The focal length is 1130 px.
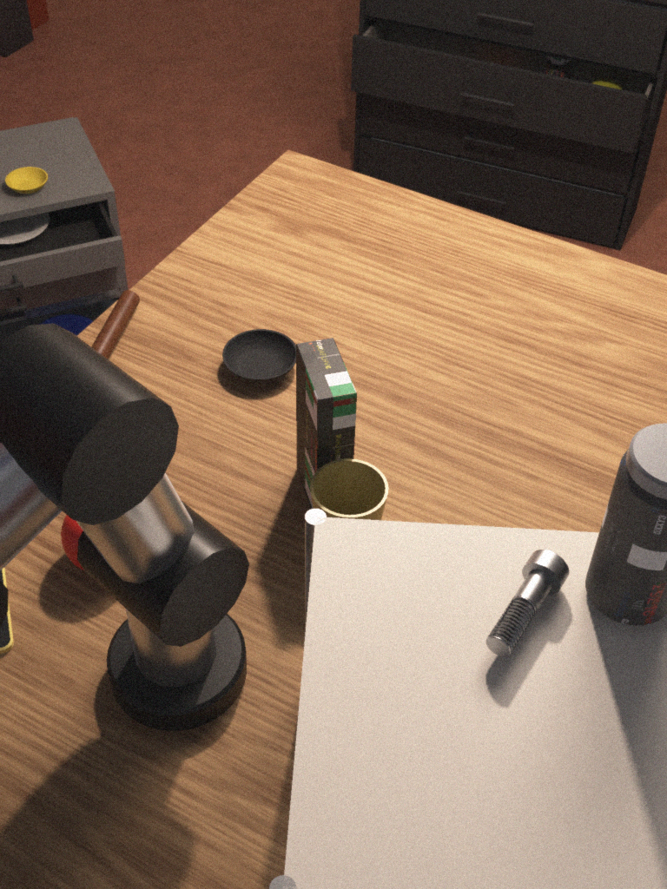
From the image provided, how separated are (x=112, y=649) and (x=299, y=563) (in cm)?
21.9

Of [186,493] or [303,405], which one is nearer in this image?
[303,405]

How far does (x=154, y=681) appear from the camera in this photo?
1.031 meters

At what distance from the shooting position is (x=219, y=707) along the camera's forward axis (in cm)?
103.3

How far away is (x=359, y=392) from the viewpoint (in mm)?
1355

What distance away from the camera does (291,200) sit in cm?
163.3

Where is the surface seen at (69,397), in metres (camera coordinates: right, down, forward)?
(-0.170, -0.030, 0.726)

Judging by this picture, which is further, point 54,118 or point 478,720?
point 54,118

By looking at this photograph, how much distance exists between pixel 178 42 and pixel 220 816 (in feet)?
9.953

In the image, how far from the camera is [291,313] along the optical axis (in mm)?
1455

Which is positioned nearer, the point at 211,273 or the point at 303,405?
the point at 303,405

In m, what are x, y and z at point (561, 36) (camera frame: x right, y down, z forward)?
(0.505, -0.906, 2.500)

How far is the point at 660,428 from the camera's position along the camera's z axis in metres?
0.748

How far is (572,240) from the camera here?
2849 millimetres

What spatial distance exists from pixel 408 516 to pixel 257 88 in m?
2.426

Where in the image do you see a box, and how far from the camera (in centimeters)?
(322, 409), 108.7 centimeters

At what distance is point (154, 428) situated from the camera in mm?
759

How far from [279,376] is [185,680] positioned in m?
0.437
